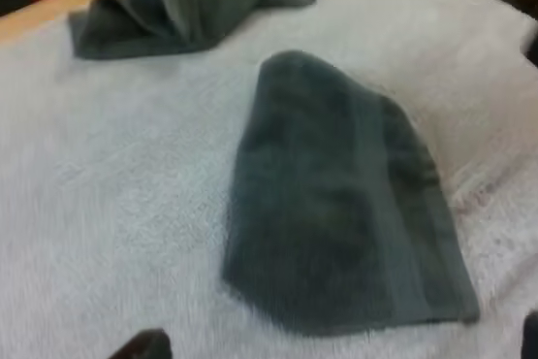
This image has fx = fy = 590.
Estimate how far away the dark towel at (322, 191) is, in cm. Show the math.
Physical span ≈ 16.7 cm
Edges: (230, 201), (439, 180)
Span in pixels = √((439 − 230)² + (201 − 180)²) = 210 px
Distance = focal length × physical span / span in pixels = 590 × 16.7 / 210 = 46.9 cm
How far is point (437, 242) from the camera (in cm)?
44.2
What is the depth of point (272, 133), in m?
0.50
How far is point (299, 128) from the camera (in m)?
0.50
